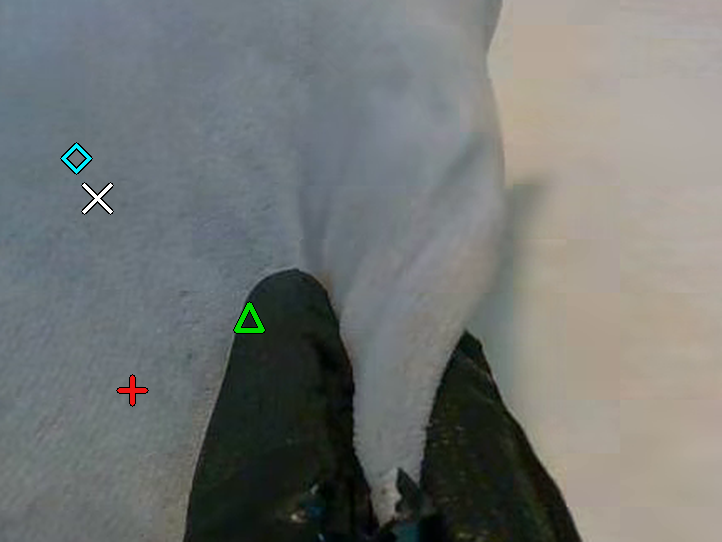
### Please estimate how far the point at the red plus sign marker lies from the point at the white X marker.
3.4 cm

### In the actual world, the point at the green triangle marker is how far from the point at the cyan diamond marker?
4.9 cm

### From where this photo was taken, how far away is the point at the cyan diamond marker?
10.8 cm

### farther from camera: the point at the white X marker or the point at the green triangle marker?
the point at the white X marker

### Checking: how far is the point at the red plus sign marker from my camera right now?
8.9 cm

